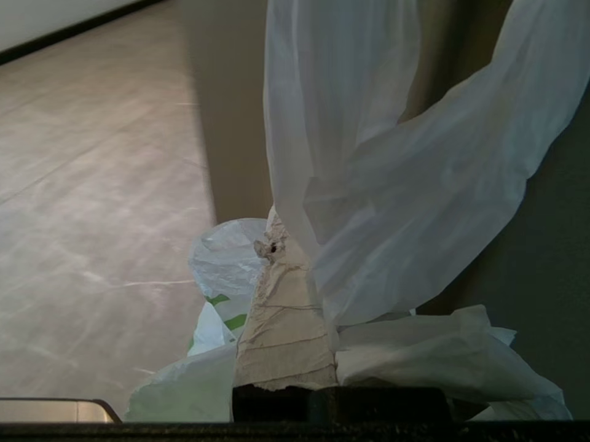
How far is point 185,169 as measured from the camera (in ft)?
3.90

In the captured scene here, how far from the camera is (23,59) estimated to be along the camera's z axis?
166.6cm

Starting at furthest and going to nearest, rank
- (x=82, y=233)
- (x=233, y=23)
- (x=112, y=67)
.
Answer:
(x=112, y=67) > (x=82, y=233) > (x=233, y=23)

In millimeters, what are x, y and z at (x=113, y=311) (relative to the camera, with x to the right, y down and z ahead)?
(-396, 197, 848)

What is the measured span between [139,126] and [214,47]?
1.16 metres

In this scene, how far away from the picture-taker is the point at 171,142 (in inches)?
50.64

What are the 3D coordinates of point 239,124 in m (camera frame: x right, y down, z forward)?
(-0.047, -0.081, 0.332)

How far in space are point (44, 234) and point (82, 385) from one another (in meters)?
0.45

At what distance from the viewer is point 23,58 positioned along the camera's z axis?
166.6 centimetres

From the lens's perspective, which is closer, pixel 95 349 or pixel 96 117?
pixel 95 349

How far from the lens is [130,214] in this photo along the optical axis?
41.39 inches

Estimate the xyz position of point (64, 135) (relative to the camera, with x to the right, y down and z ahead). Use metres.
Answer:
(-0.772, -0.287, 1.294)

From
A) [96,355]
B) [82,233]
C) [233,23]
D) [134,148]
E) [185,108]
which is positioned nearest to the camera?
[233,23]

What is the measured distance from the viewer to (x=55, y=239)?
38.59 inches

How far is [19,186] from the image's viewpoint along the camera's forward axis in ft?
3.65

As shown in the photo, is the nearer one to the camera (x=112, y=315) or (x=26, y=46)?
(x=112, y=315)

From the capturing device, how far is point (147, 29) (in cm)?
192.5

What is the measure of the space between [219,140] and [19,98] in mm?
1506

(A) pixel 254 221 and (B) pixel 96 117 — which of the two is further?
(B) pixel 96 117

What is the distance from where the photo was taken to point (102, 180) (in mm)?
1143

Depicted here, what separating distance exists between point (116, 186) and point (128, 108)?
43.0cm

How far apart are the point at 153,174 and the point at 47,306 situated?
1.560 ft

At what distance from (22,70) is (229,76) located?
175.2 centimetres
